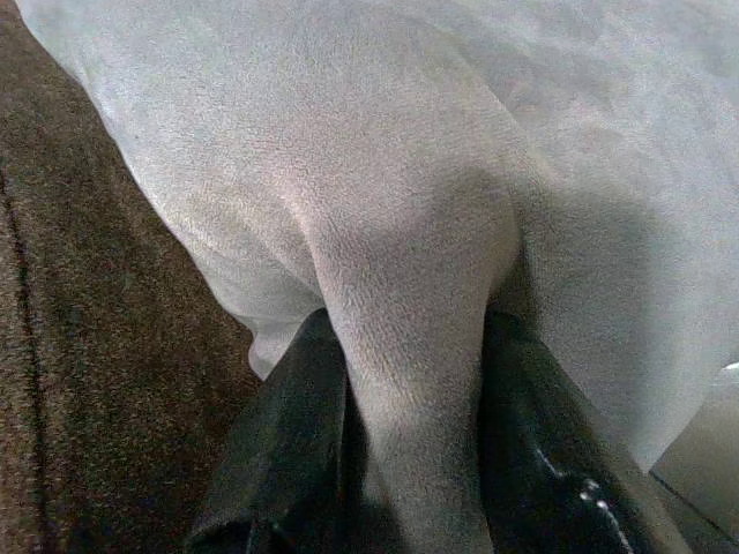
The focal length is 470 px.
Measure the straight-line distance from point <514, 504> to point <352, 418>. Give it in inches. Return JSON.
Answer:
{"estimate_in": 1.0}
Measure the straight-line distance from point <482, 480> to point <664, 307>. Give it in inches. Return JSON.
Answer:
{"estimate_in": 2.5}
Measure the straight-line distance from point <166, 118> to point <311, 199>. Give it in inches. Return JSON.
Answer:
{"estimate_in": 1.6}
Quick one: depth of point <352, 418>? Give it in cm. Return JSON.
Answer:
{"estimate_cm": 6.9}
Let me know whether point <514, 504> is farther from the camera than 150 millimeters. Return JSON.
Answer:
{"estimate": false}
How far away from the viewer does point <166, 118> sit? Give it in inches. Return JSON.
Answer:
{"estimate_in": 3.7}
